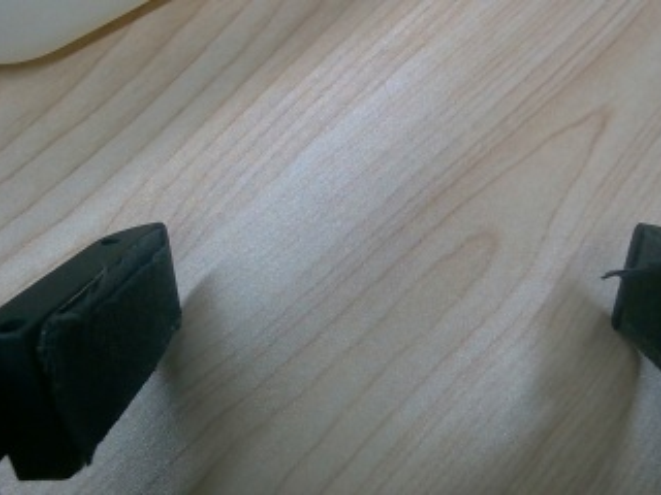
What depth does the camera see the point at [189, 69] at, in mm? 125 mm
Estimate depth: the point at [286, 460]. Report lengths in mm. 86 mm
what is distance of the point at [182, 182] to the camera
Report lengths in mm. 111 mm
